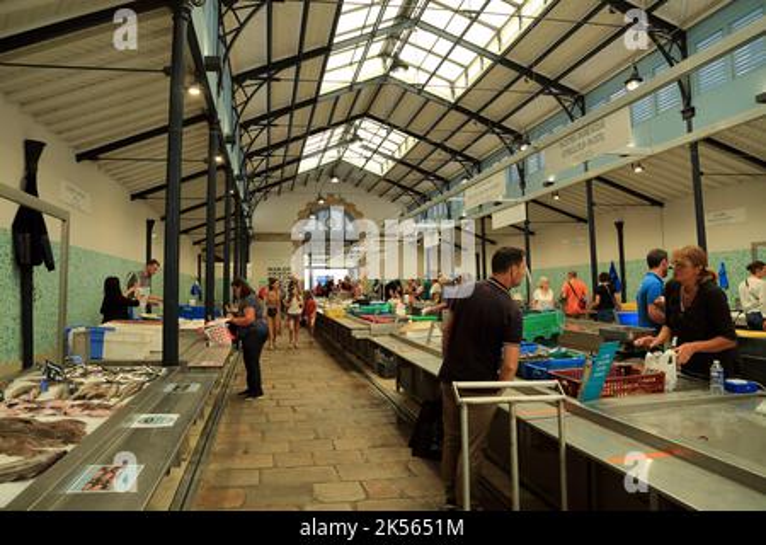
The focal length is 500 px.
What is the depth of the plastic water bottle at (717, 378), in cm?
281.4
